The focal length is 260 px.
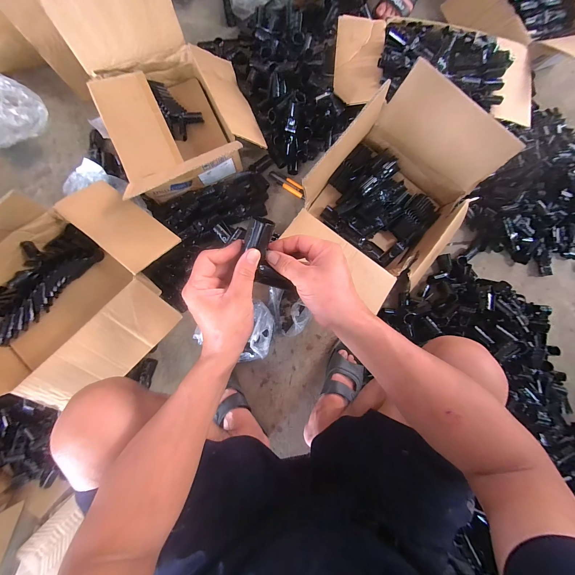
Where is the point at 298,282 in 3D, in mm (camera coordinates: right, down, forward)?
(13, -6, 299)

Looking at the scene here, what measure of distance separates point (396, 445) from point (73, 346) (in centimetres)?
62.8

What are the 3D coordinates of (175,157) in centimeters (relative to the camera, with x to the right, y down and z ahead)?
(-28.5, -33.0, 65.8)

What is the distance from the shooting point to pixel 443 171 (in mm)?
688

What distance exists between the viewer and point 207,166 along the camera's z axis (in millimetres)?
660

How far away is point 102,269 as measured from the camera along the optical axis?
67.2 cm

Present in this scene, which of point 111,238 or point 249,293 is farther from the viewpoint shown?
point 111,238

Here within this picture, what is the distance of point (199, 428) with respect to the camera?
306mm

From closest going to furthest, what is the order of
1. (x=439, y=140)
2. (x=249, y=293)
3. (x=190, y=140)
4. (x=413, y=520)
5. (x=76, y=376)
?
(x=249, y=293) < (x=413, y=520) < (x=76, y=376) < (x=439, y=140) < (x=190, y=140)

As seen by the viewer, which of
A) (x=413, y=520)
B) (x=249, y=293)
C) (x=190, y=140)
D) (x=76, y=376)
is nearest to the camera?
(x=249, y=293)

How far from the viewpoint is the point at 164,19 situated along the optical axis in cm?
64.9

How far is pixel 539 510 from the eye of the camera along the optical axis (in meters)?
0.229

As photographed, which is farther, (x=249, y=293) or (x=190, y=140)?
(x=190, y=140)

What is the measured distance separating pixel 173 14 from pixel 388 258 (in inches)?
33.18

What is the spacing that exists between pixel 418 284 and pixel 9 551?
4.208 feet

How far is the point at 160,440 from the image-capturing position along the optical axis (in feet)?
0.946

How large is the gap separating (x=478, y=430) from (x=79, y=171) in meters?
0.940

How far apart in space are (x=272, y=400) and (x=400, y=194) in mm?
682

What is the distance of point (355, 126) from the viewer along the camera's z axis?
0.548 m

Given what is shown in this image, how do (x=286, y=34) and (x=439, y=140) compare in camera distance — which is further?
(x=286, y=34)

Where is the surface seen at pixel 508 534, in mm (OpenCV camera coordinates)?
(201, 224, 234)

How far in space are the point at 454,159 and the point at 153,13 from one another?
0.829 metres

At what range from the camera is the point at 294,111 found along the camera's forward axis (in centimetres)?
71.2
